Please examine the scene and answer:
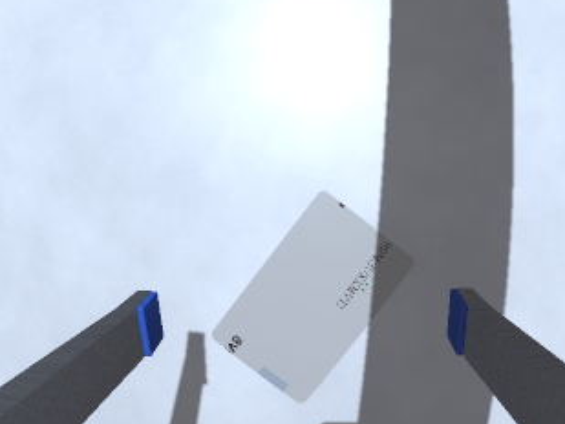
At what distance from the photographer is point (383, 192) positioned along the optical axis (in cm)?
21.5

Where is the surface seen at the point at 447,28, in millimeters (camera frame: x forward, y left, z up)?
(215, -79, 90)

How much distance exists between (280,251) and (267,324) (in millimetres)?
34

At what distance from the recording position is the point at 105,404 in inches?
8.85

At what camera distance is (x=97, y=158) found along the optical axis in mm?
229

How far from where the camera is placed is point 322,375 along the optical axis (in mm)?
214

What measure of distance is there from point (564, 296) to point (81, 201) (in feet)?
0.79

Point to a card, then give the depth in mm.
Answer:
(313, 296), 216 mm

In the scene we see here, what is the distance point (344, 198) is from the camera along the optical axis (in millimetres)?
217

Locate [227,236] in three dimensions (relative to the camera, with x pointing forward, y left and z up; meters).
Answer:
(0.221, 0.025, -0.011)

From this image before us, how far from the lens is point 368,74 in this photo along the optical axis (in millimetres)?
218

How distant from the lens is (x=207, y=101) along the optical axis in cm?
22.5

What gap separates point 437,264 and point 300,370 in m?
0.08

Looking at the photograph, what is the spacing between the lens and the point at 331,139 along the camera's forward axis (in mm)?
218
